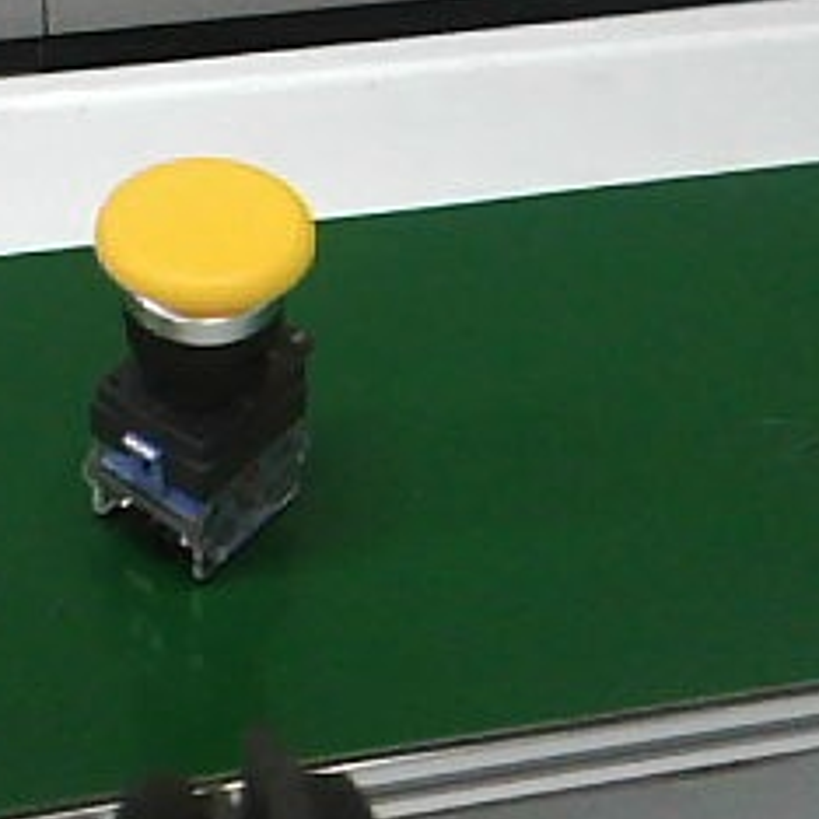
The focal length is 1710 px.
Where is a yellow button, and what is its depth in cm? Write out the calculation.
Location: (204, 236)
Opposite edges: (96, 238), (313, 238)
Size in the image = 313 − 96 = 217 px
Real size ≈ 3.6 cm
Depth = focal length × real size ÷ size in the image = 1710 × 3.6 ÷ 217 = 28.4 cm
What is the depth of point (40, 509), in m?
0.347
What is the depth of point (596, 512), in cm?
35.0
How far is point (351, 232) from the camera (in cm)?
40.6
